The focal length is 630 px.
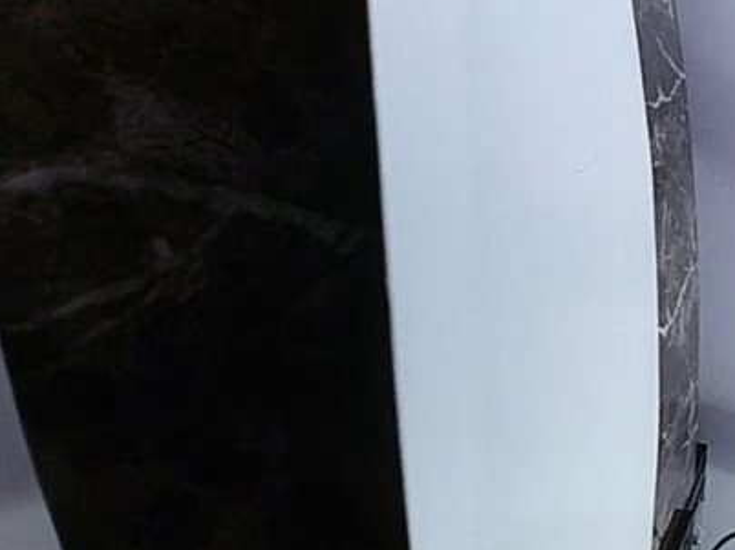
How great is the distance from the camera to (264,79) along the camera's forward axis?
12.4cm

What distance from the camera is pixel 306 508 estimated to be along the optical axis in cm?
13.3

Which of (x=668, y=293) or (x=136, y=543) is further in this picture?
(x=668, y=293)

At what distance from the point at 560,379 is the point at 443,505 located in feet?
0.303

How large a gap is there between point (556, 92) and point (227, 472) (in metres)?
0.191

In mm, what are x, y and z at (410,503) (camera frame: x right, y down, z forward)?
(11, 59, 156)

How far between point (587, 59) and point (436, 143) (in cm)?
14.4

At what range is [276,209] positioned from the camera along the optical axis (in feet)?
0.419

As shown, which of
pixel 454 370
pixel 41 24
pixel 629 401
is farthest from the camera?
pixel 629 401

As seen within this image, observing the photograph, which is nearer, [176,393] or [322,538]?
[176,393]

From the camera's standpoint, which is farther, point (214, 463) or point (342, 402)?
point (342, 402)

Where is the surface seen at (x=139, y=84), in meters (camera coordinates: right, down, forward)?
(-0.040, -0.033, 0.102)

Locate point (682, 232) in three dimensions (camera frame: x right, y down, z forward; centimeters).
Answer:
(25.7, -3.7, 46.8)

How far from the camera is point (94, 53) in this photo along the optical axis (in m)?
0.094

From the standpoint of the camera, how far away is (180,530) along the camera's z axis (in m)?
0.107

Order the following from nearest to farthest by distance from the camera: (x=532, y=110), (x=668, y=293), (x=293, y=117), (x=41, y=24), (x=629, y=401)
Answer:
(x=41, y=24) → (x=293, y=117) → (x=532, y=110) → (x=629, y=401) → (x=668, y=293)

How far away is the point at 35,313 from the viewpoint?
0.289ft

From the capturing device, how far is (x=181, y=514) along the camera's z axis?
108 millimetres

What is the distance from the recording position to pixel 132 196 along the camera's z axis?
0.102m

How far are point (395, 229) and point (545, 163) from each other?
9.7 centimetres

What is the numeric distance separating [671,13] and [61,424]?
549mm

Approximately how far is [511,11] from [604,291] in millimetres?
141

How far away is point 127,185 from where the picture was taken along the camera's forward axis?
10.1 cm
